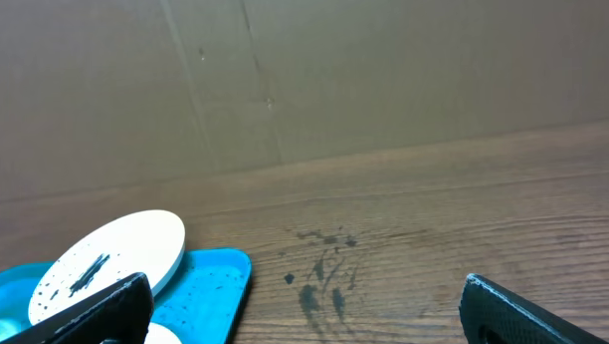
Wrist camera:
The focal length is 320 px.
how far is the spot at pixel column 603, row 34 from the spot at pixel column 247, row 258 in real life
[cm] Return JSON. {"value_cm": 59.2}
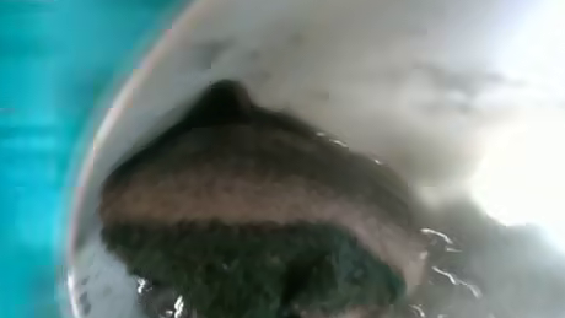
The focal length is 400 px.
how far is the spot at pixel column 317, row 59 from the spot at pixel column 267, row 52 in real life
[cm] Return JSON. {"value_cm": 1.0}
